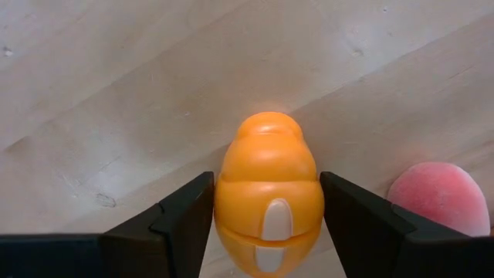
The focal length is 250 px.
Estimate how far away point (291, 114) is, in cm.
10.4
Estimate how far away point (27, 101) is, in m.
0.102
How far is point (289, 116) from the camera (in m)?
0.102
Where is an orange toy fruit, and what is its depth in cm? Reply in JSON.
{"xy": [268, 193], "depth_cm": 8.4}
